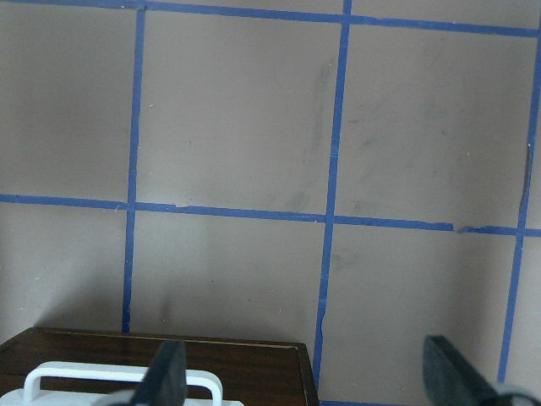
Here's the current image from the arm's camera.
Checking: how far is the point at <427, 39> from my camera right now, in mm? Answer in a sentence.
The point at <427, 39> sits 471 mm from the camera.
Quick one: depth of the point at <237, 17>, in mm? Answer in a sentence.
The point at <237, 17> appears at a camera distance of 468 mm.
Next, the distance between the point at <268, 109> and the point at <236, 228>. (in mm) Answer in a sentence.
The 3D distance between the point at <268, 109> and the point at <236, 228> comes to 152 mm.
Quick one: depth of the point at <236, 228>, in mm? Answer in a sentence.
The point at <236, 228> is at a depth of 487 mm.
